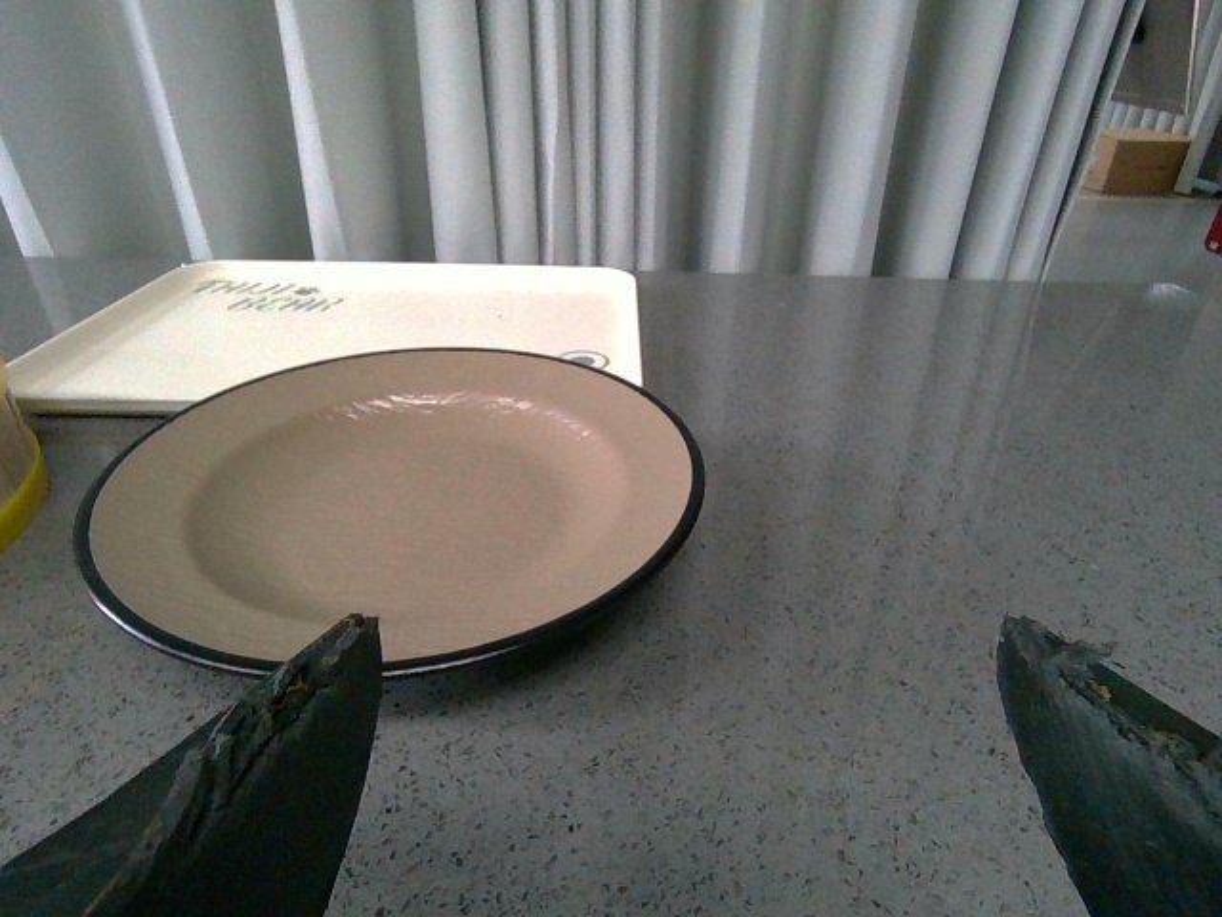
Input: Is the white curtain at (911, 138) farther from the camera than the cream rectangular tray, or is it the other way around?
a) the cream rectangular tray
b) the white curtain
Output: b
